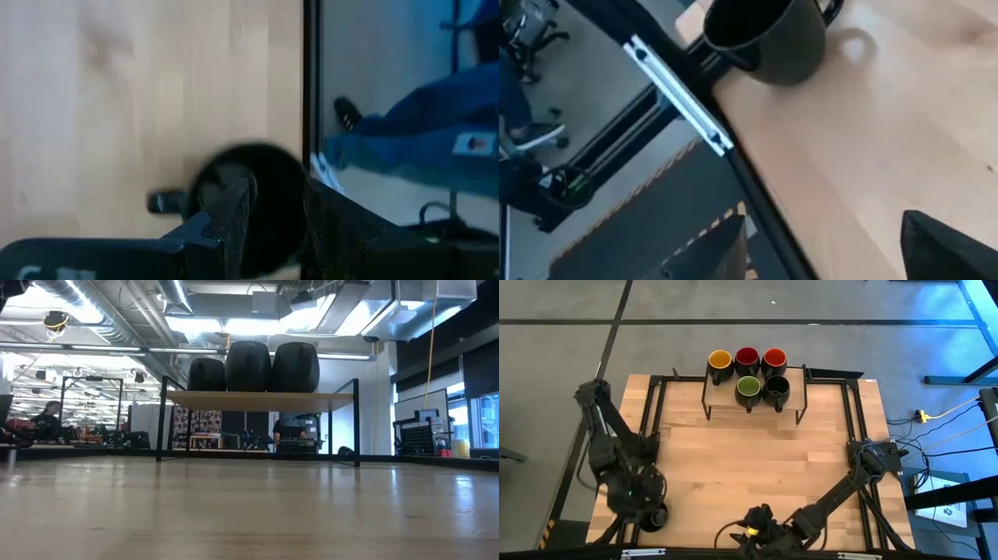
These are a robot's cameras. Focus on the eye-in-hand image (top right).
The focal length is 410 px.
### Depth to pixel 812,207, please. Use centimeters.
Close to 33.9 cm.

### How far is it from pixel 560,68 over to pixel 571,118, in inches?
Around 26.9 in.

